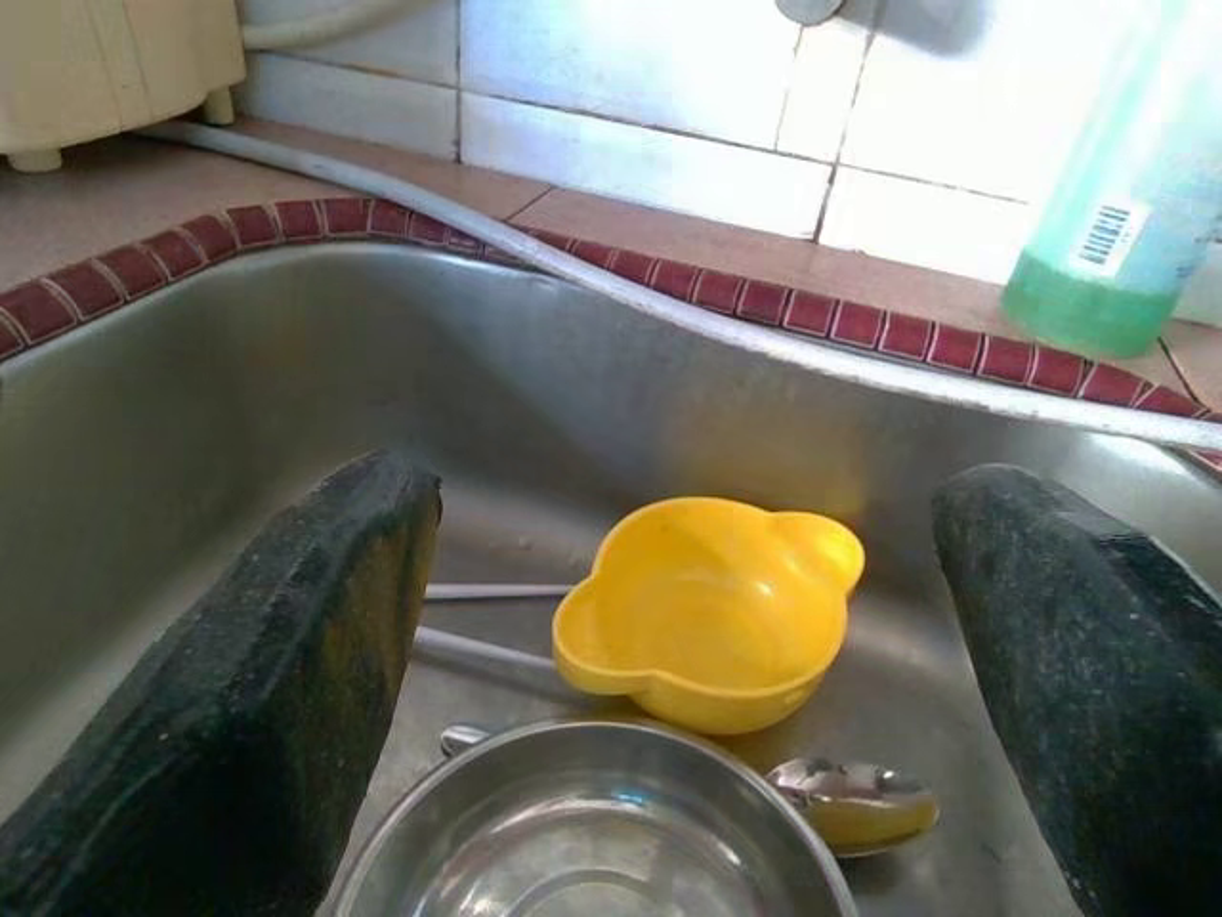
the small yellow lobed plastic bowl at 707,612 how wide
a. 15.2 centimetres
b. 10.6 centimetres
b. 10.6 centimetres
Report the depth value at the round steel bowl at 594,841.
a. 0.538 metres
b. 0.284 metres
b. 0.284 metres
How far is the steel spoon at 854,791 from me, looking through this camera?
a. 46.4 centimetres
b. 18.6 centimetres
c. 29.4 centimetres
c. 29.4 centimetres
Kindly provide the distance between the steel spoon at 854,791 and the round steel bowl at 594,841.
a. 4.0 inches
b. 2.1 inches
a. 4.0 inches
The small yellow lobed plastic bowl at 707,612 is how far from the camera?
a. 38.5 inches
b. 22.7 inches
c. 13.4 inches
c. 13.4 inches
